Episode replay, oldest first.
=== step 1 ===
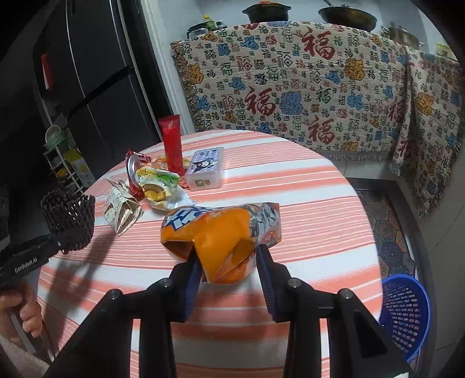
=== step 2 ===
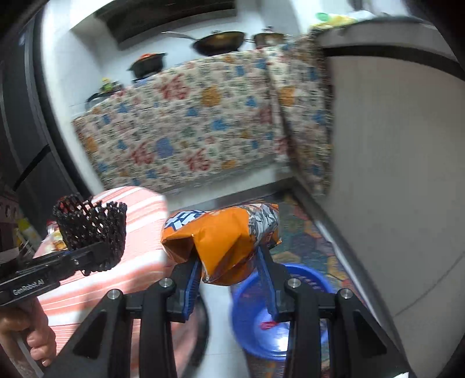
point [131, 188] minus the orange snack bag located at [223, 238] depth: 39.7 centimeters
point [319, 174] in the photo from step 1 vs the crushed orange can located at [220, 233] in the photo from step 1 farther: point [319, 174] in the photo from step 1
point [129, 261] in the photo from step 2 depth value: 26.6 centimeters
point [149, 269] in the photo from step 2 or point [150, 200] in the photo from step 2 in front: point [149, 269] in the photo from step 2
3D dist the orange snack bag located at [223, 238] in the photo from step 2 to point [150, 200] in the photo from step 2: 36.7 centimeters
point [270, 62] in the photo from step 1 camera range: 46.2 centimeters
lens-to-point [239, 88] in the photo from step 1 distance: 56.0 centimeters
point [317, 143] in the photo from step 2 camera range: 57.9 centimeters
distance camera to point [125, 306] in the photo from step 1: 6.0 centimeters
